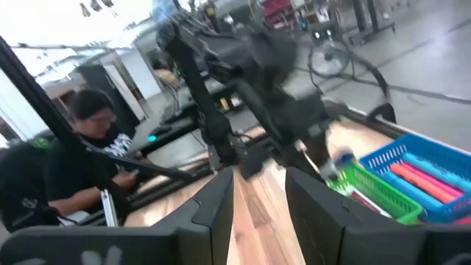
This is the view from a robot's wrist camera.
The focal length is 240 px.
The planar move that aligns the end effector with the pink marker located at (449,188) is 0.301 meters right and 0.141 meters down.
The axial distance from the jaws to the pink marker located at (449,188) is 0.201 meters.
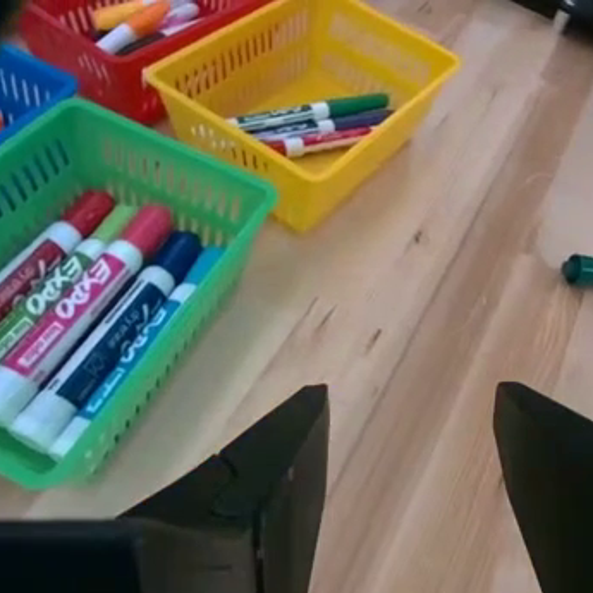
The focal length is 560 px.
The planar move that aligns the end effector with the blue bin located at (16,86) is 0.187 meters left and 0.069 meters up.
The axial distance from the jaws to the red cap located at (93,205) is 0.178 meters.
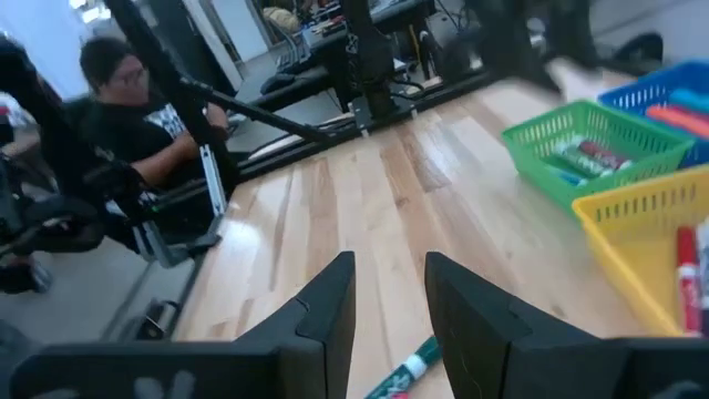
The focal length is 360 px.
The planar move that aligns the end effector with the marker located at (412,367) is 0.035 meters right and 0.172 meters down.
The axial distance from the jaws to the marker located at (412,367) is 0.129 meters.
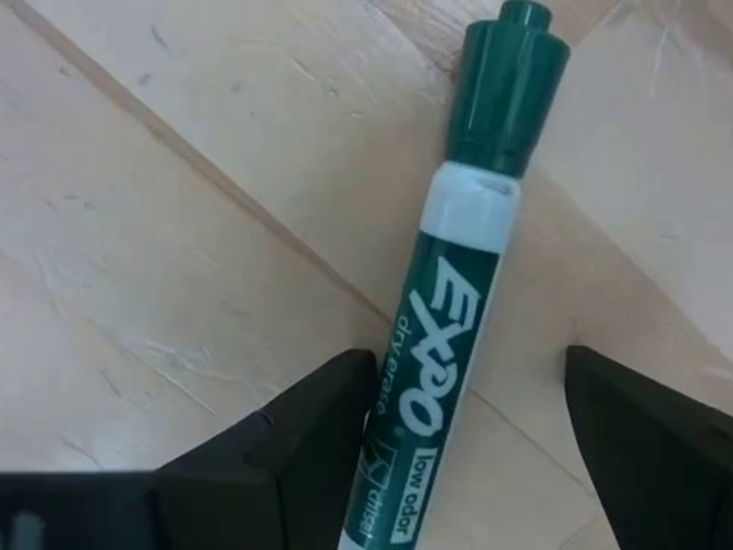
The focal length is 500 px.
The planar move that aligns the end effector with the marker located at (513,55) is 0.004 meters right and 0.061 meters up.
